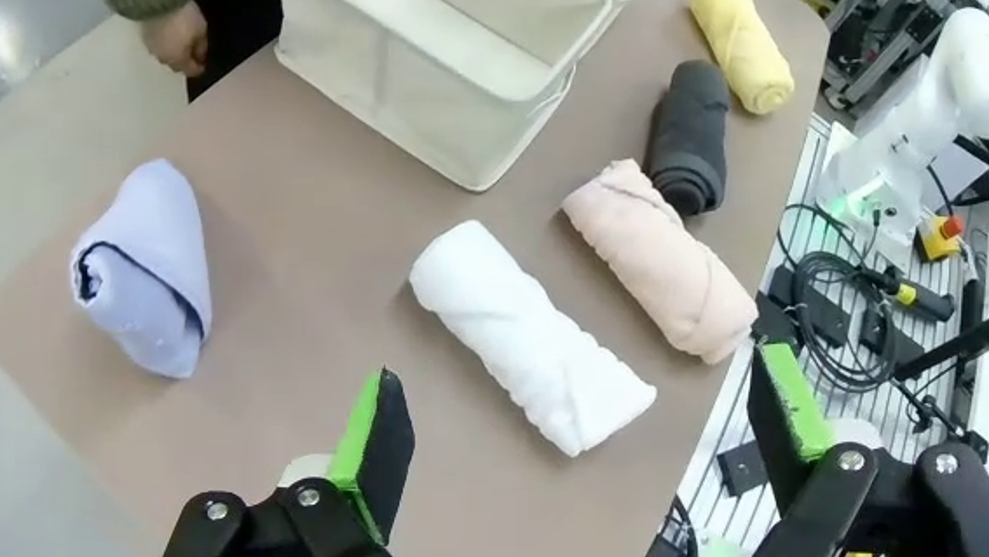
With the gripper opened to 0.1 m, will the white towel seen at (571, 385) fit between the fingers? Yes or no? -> Yes.
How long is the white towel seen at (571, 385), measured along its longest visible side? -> 0.207 m.
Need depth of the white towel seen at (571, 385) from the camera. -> 0.468 m.
